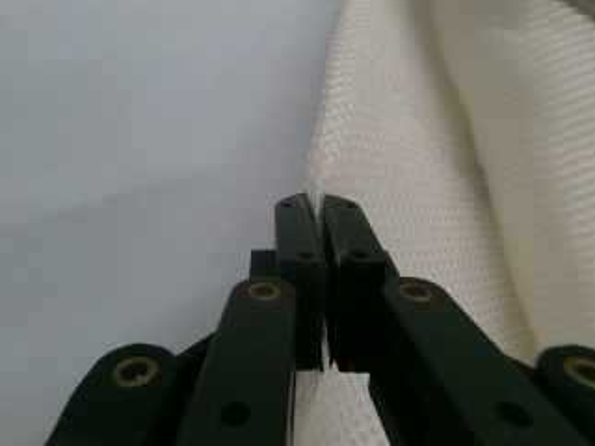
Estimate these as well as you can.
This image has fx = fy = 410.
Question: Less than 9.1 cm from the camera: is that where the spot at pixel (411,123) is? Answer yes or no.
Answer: No

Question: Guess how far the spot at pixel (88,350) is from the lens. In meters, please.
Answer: Maybe 0.119 m.

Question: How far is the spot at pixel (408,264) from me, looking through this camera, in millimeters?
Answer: It's roughly 168 mm from the lens.

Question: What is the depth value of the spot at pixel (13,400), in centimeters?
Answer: I'd say 10.8 cm.

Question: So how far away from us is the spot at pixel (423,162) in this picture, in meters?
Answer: The spot at pixel (423,162) sits about 0.192 m away.

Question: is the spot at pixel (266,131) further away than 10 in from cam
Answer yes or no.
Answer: No

